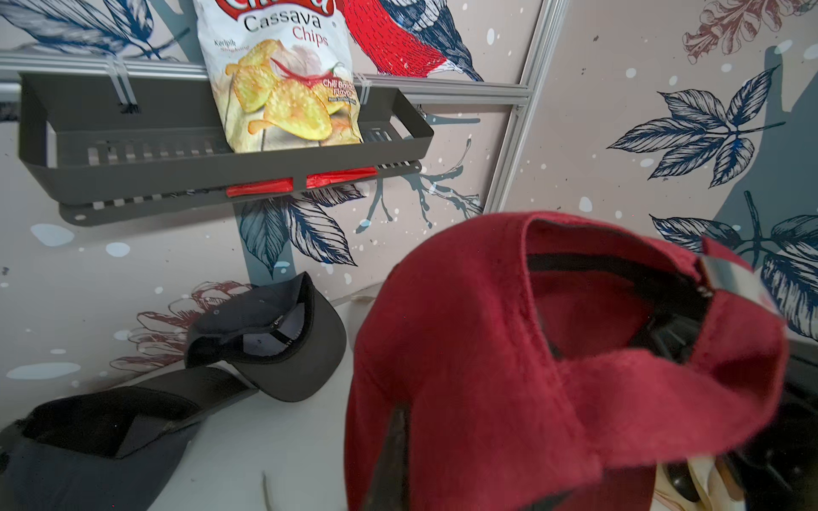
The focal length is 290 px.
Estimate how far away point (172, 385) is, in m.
0.430
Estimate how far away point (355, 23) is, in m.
0.446
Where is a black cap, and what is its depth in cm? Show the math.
Pixel: (268, 318)
Edge pixels: (235, 296), (297, 400)
Apparent span = √((297 - 235)² + (400 - 296)²) = 121 px
True span ≈ 20.5 cm
Depth = focal length · true span / apparent span = 290 · 20.5 / 121 = 49.1 cm
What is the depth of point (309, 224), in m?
0.578
